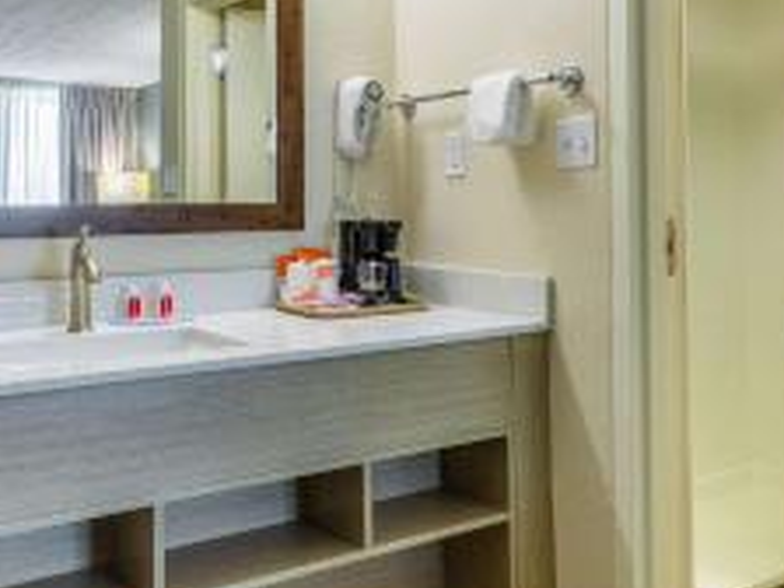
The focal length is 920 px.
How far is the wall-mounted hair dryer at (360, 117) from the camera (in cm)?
228.9
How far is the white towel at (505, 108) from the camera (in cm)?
195.3
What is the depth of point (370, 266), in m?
2.211
